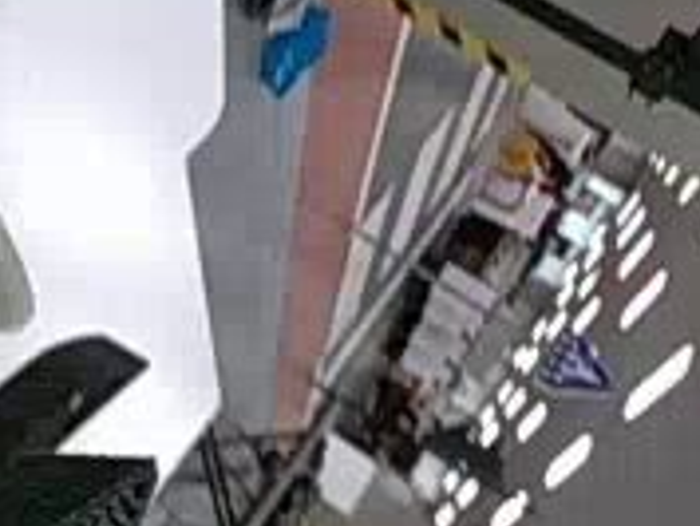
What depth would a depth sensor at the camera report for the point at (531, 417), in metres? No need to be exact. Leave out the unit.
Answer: 11.7
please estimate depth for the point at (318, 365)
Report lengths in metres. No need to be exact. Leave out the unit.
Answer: 7.6
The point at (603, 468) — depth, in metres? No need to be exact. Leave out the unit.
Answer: 7.5
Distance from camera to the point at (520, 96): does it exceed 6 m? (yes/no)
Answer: Yes
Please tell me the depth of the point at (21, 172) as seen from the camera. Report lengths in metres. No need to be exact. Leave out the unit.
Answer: 0.7
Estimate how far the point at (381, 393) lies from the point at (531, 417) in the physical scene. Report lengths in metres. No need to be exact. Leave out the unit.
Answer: 2.4
